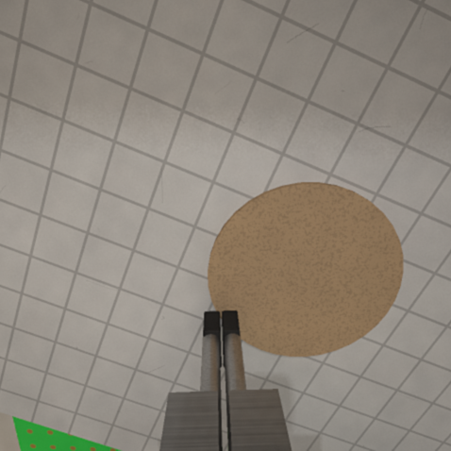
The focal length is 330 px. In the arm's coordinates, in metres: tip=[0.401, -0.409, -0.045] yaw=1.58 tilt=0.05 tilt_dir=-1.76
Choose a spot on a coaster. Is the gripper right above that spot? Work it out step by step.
Coaster: pixel (306, 268)
Spot straight below the gripper: (221, 315)
Error right in the picture ≈ 0.045 m
Error up in the picture ≈ 0.031 m
Picture right, in the arm's axes = (cos(yaw), sin(yaw)) = (cos(1.58), sin(1.58)) = (-0.009, 1.000)
Picture up, in the arm's axes = (-sin(yaw), cos(yaw)) = (-1.000, -0.009)
Move = error right × picture right + error up × picture up = 0.045 × (-0.009, 1.000) + 0.031 × (-1.000, -0.009) = (-0.031, 0.045) m
New position = tip + move = (0.401, -0.409) + (-0.031, 0.045) = (0.370, -0.364) m
Distance to move = √((-0.031)² + 0.045²) = 0.055 m
Lined up (within 0.02 m)? 0.055 ≥ 0.02, so no
